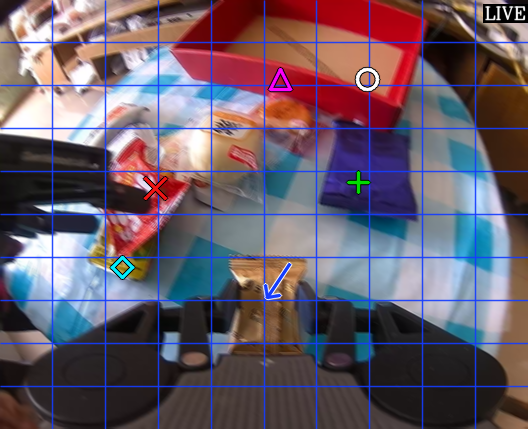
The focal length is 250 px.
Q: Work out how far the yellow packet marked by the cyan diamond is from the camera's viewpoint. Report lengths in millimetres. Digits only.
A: 175
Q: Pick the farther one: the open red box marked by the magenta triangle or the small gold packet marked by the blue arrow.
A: open red box
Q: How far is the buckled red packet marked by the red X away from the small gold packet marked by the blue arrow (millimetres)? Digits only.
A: 119
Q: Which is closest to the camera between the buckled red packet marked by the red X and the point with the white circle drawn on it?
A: buckled red packet marked by the red X
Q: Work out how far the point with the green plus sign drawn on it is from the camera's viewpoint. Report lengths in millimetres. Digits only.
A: 177
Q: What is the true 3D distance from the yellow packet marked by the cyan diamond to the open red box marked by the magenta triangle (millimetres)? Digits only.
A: 233
